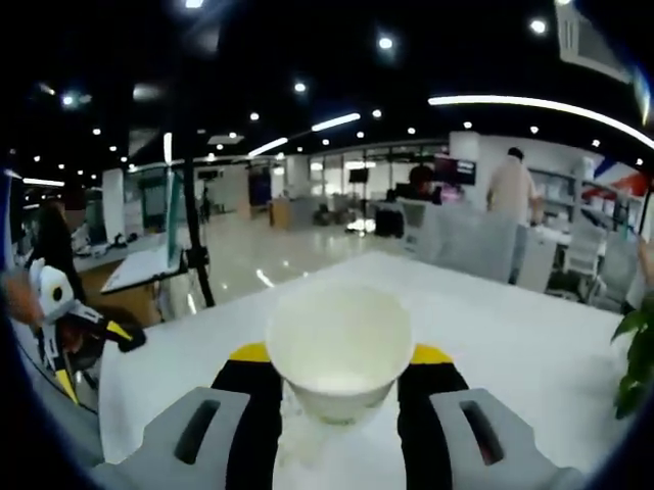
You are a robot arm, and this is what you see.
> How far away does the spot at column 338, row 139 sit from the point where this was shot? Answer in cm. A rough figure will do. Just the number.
555
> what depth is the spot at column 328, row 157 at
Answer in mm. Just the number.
5681
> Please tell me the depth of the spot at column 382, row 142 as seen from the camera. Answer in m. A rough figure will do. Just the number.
5.40
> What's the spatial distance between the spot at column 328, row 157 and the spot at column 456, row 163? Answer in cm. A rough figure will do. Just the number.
410
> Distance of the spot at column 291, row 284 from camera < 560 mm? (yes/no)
no
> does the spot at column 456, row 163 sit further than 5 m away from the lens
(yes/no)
no
